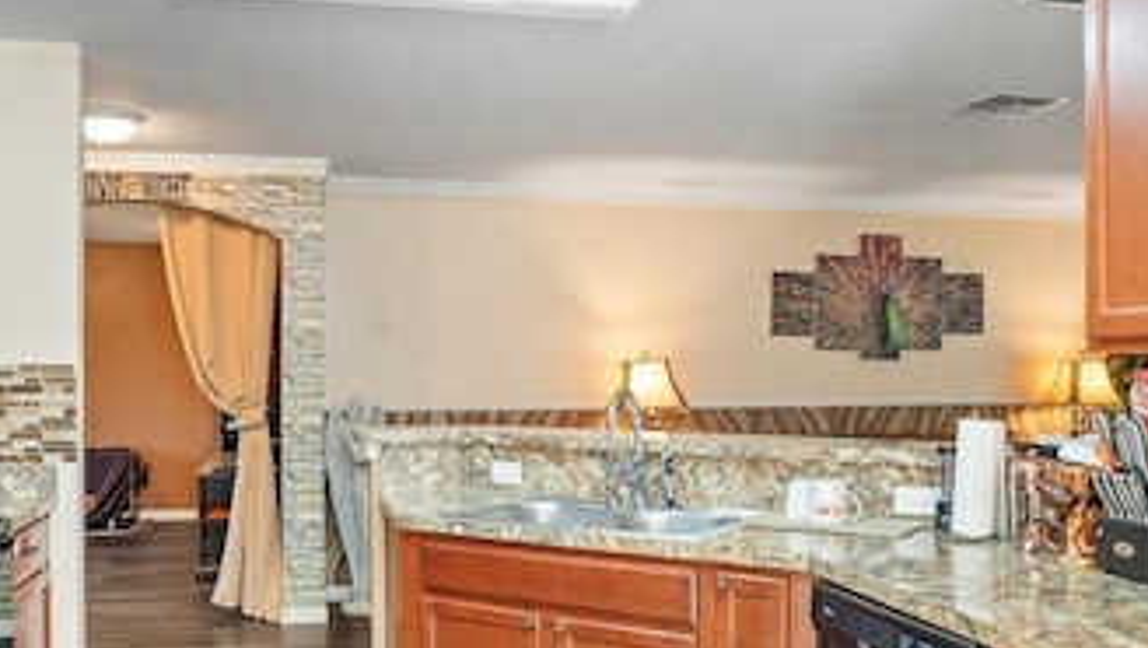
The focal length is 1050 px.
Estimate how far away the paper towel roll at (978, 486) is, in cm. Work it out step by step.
Edges: (984, 418), (976, 540)
Physical size ≈ 30.0 cm
Size in pixels = sqrt((984 - 976)^2 + (540 - 418)^2) = 122 px
Depth = focal length * physical size / size in pixels = 1050 * 30.0 / 122 = 258.2 cm
